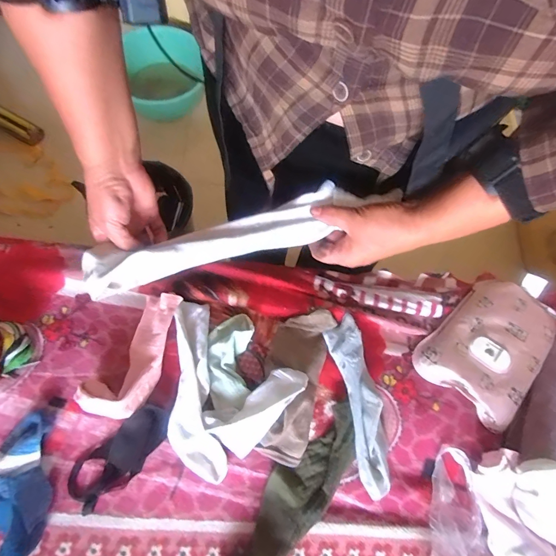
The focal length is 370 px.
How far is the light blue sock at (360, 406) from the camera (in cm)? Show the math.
Endpoints: (340, 322), (385, 495)
Real size: about 25.4 cm
Apparent size = sqrt((385 - 340)^2 + (495 - 322)^2) = 179 px
Depth = focal length * real size / apparent size = 370 * 25.4 / 179 = 52.5 cm
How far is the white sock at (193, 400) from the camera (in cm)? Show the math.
Endpoints: (182, 301), (204, 481)
Real size: about 25.3 cm
Apparent size = sqrt((204 - 182)^2 + (481 - 301)^2) = 181 px
Depth = focal length * real size / apparent size = 370 * 25.3 / 181 = 51.7 cm
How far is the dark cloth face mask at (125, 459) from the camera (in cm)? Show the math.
Endpoints: (68, 493), (170, 410)
Real size: about 17.1 cm
Apparent size = sqrt((170 - 68)^2 + (493 - 410)^2) = 132 px
Depth = focal length * real size / apparent size = 370 * 17.1 / 132 = 47.9 cm
